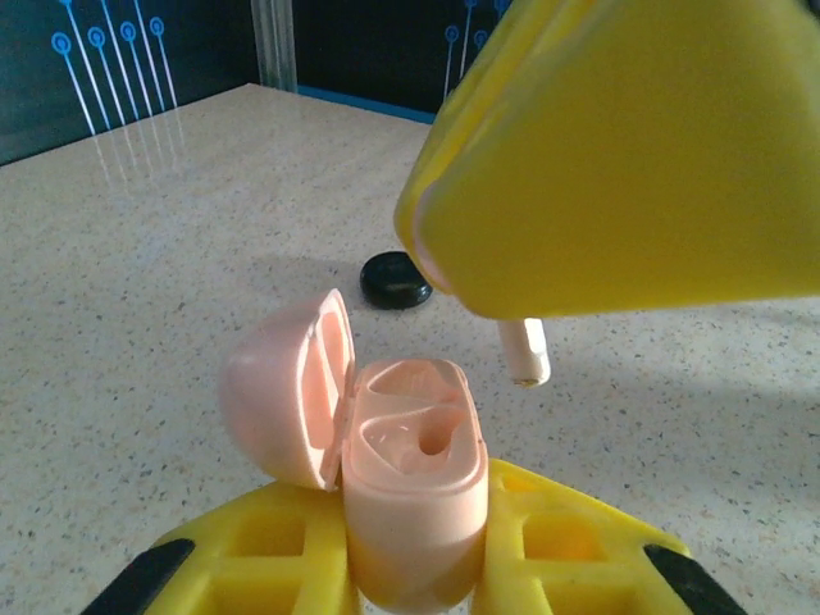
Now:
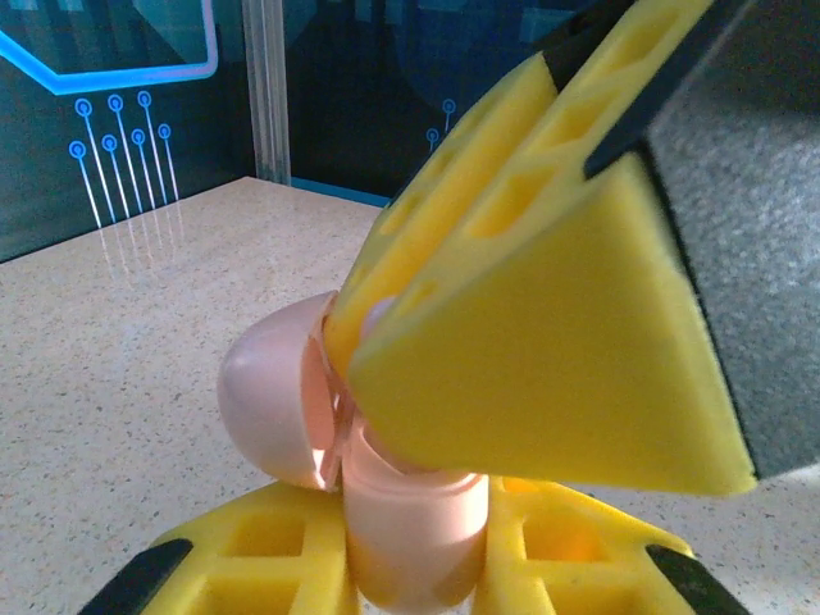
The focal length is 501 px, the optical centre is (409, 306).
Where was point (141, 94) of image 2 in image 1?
out of view
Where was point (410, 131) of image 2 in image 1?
[427, 29]
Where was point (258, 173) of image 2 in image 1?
[262, 80]
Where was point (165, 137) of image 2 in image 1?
[159, 33]
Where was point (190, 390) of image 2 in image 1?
[194, 299]
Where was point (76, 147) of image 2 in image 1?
[59, 41]
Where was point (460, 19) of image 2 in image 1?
out of view
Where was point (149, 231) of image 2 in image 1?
[146, 138]
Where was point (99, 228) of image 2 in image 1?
[93, 135]
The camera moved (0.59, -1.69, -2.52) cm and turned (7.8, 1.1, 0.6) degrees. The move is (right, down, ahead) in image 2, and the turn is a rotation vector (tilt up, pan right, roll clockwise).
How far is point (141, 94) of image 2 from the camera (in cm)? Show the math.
Same point in image 1: out of view, so can't triangulate
Depth by eye ≈ 55.8 cm
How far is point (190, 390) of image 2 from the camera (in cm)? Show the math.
Same point in image 1: (194, 299)
Lens distortion: small
Corrected for the turn = (194, 299) rotated by (-7.8, -1.1, -0.6) degrees = (181, 370)
Disparity in y = 370 − 390 = -20 px
Pixels from centre = 370 − 306 = 64 px
Depth = (focal length × move down − pixels from centre × move ahead) / disparity = (501 × (-1.69) − 64 × (-2.52)) / (-20) = (-846.69 − (-161.28)) / (-20) = -685.41 / (-20) = 34.3 cm
